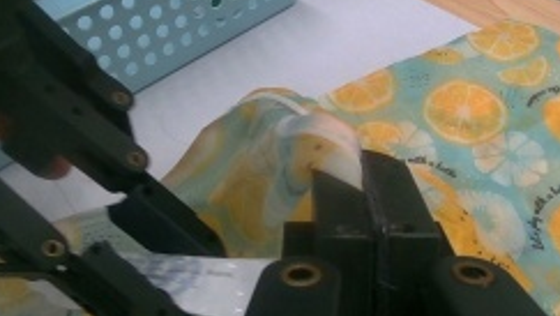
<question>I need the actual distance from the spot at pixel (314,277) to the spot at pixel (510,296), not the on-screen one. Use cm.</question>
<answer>Just about 3 cm.</answer>
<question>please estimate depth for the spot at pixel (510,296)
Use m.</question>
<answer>Estimated at 0.06 m.</answer>
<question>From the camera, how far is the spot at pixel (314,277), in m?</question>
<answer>Estimated at 0.07 m.</answer>
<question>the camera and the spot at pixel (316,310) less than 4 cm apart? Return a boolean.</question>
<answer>false</answer>
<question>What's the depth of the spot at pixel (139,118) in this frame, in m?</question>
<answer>Around 0.35 m.</answer>
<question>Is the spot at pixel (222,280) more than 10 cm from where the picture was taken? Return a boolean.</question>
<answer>true</answer>
